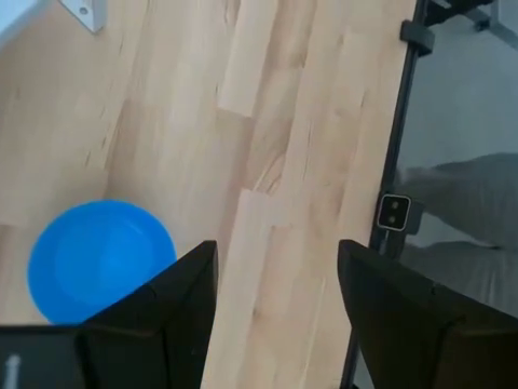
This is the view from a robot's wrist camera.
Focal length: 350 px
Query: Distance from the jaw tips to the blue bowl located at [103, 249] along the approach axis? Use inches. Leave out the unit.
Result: 8.0
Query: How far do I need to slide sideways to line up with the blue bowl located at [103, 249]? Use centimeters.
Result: 15.1 to the left
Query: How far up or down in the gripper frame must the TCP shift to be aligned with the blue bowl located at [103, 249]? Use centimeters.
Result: 10.5 down
